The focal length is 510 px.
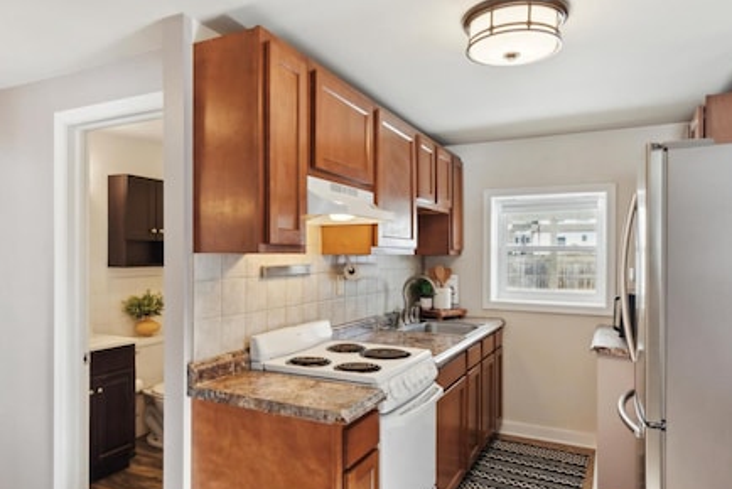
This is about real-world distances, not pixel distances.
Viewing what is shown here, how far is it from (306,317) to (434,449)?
949 mm

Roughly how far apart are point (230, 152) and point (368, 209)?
730 mm

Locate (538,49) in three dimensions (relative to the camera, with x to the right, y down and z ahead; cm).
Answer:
(64, -72, 202)

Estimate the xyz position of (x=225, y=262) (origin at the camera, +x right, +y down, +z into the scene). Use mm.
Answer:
(-606, 79, 2131)

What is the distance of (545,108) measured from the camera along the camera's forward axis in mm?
3386

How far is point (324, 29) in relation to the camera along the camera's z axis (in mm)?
2133

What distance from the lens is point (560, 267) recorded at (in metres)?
4.23

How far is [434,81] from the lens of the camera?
9.28 ft

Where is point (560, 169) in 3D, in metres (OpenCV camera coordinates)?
(1.48, -0.56, 4.11)

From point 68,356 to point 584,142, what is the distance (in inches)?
148

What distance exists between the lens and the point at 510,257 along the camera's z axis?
439cm

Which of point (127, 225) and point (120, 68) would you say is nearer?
point (120, 68)

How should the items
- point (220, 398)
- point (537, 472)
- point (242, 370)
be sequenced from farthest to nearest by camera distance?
point (537, 472) > point (242, 370) > point (220, 398)

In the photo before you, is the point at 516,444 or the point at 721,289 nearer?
the point at 721,289

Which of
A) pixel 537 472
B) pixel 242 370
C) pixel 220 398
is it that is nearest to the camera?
pixel 220 398

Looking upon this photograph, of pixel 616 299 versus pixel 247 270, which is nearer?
pixel 247 270

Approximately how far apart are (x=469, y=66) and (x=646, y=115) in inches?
65.1

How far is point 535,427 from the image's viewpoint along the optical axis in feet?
13.4

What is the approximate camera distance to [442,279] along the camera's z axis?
4.34 meters

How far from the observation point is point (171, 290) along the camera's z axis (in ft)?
6.25

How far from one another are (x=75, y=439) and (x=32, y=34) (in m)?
1.87

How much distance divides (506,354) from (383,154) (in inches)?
87.3

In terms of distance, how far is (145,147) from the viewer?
163 inches
